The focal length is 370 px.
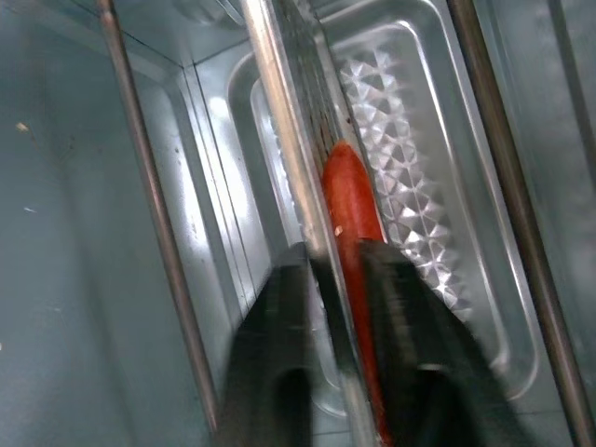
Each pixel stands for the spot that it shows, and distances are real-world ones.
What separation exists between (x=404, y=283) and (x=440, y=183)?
0.18 meters

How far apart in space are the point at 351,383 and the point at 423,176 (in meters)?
0.19

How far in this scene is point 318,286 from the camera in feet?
0.29

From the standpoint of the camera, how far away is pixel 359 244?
3.70 inches

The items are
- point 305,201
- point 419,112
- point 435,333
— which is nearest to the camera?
point 435,333

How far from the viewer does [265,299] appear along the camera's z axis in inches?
3.00

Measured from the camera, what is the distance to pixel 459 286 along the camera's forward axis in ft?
0.80

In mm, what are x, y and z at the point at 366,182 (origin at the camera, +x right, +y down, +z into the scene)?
(23, -13, 116)

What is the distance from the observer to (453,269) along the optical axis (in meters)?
0.24

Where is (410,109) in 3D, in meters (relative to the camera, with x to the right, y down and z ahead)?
(0.078, -0.075, 0.243)

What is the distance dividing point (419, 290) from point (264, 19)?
0.240ft

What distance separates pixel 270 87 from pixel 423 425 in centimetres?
7.7

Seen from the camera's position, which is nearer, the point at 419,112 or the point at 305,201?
the point at 305,201

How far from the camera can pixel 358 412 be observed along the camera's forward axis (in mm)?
88

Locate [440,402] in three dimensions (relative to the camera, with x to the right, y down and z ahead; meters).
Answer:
(0.024, 0.030, 0.060)

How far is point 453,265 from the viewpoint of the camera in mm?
244

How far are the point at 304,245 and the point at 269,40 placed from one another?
5.0 centimetres

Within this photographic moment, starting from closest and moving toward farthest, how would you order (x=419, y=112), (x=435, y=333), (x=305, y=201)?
1. (x=435, y=333)
2. (x=305, y=201)
3. (x=419, y=112)

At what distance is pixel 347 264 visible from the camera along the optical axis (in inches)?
3.52

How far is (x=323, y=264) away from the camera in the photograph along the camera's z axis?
0.09 metres
